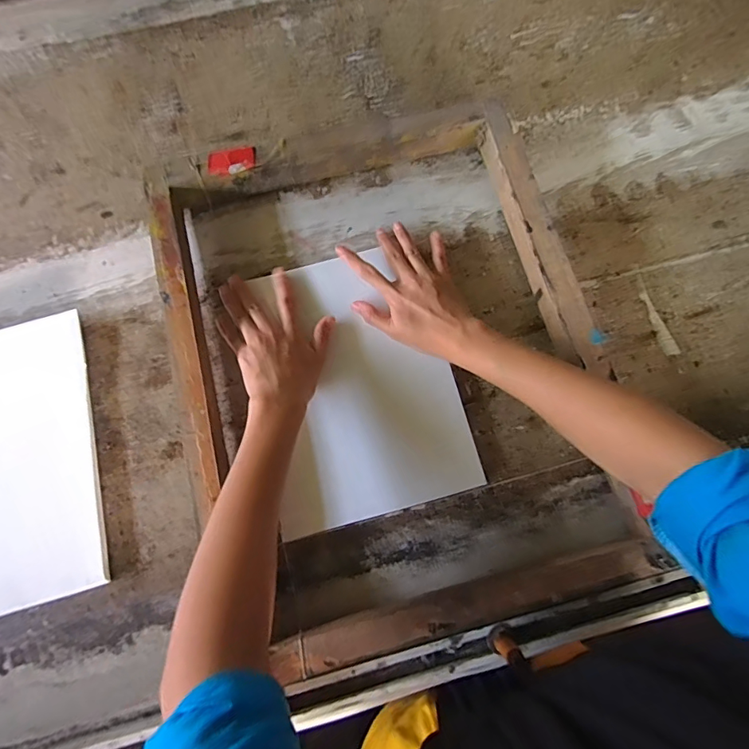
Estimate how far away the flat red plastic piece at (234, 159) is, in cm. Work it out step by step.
Endpoints: (207, 165), (256, 158)
Real span ~ 5.3 cm
Span in the image = sqrt((256 - 207)**2 + (165 - 158)**2) = 49 px
Focal length ~ 460 px
Depth = focal length * real span / span in the image = 460 * 5.3 / 49 = 49.8 cm
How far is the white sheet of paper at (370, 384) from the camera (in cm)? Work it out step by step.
Endpoints: (337, 258), (337, 528)
Real span ~ 27.4 cm
Span in the image = 528 - 258 = 270 px
Depth = focal length * real span / span in the image = 460 * 27.4 / 270 = 46.7 cm
